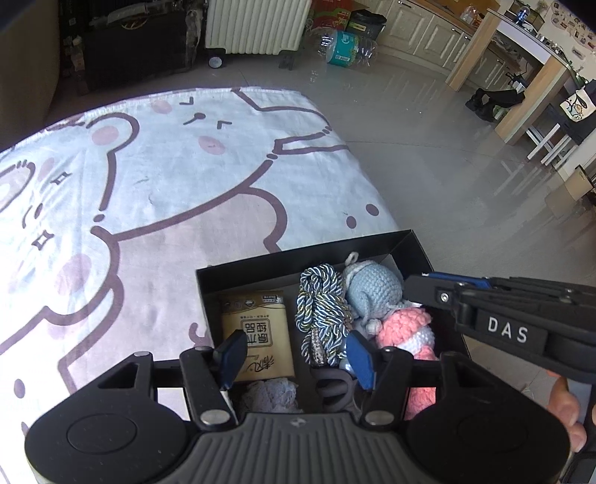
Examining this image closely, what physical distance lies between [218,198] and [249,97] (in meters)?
0.231

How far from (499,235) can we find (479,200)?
0.428 ft

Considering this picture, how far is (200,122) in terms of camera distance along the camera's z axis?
34.4 cm

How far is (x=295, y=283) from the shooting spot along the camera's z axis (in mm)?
239

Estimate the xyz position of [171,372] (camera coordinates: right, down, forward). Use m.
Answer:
(-0.045, 0.036, 0.088)

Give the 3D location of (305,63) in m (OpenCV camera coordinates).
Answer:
(0.034, -0.847, 0.896)

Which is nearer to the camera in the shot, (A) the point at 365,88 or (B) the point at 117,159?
(B) the point at 117,159

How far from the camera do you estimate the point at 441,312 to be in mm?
228

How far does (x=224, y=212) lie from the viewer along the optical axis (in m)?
0.283

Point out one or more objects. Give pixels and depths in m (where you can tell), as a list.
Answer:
- cartoon bedsheet [168,179]: 0.286 m
- blue-white braided rope [322,305]
- yellow tissue packet [257,328]: 0.209 m
- black open box [309,261]: 0.231 m
- pink skirt [406,328]: 0.215 m
- grey-blue crochet doll [373,290]: 0.226 m

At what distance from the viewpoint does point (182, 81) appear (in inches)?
26.50

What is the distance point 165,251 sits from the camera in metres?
0.247

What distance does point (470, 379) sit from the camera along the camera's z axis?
0.077 metres

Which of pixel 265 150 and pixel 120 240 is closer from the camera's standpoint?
pixel 120 240

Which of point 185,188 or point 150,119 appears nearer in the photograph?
point 185,188

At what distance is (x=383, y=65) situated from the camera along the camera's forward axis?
1.135 metres

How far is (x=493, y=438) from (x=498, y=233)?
2.909ft

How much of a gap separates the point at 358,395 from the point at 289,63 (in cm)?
107.0
